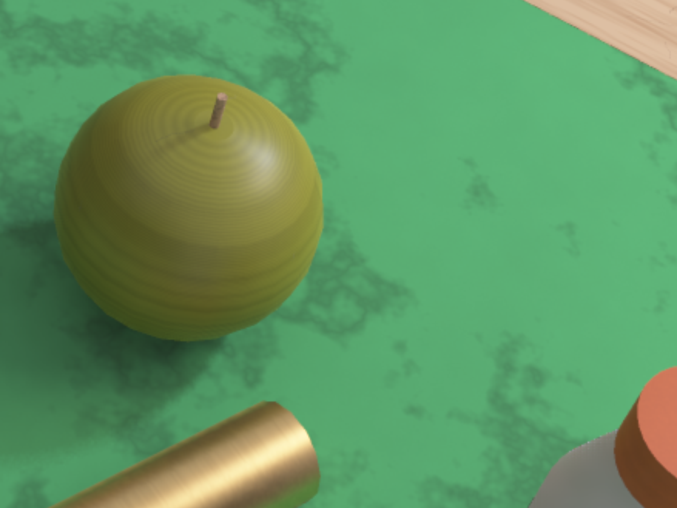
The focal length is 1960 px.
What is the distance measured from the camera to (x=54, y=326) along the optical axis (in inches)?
19.89

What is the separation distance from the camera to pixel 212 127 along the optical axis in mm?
475

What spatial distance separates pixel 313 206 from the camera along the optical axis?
0.488 meters

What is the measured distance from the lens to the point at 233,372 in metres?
0.510

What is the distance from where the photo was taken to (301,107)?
22.68 inches

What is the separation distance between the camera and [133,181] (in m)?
0.469

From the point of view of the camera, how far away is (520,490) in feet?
1.669
